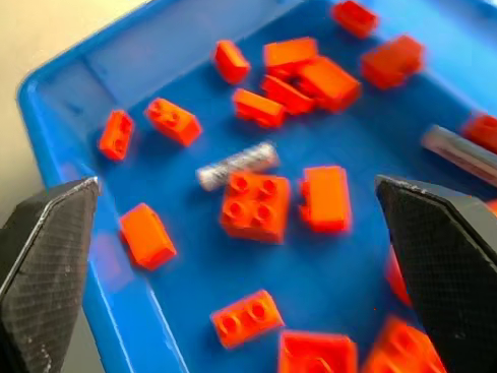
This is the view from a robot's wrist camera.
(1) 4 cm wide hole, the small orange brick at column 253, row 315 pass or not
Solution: Yes.
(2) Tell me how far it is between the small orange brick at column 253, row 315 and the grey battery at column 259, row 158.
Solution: Approx. 8.4 cm.
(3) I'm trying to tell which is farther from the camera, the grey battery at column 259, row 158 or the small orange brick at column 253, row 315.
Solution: The grey battery.
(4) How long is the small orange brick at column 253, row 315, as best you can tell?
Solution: Approx. 3.0 cm.
